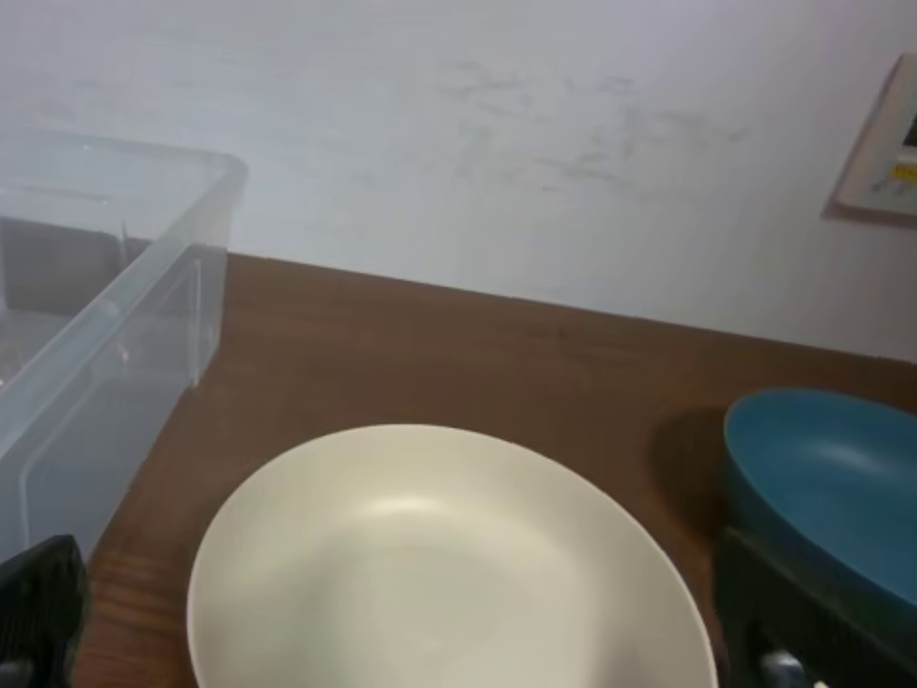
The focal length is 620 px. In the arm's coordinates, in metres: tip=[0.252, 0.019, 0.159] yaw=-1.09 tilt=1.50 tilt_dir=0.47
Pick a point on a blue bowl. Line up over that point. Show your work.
Blue bowl: pixel (862, 488)
Where the gripper would land: below the image
Error right in the image: about 0.334 m
Error up in the image: about 0.241 m
Image right, in the arm's axes = (cos(yaw), sin(yaw)) = (cos(-1.09), sin(-1.09)) = (0.462, -0.887)
Image up, in the arm's axes = (-sin(yaw), cos(yaw)) = (0.887, 0.462)
Move = error right * image right + error up * image up = 0.334 * (0.462, -0.887) + 0.241 * (0.887, 0.462) = (0.368, -0.185) m
Goal = tip + move = (0.252, 0.019) + (0.368, -0.185) = (0.620, -0.166) m
Distance to move = sqrt(0.368^2 + (-0.185)^2) = 0.412 m
Lined up before moving (within 0.02 m)? 0.412 >= 0.02, so no
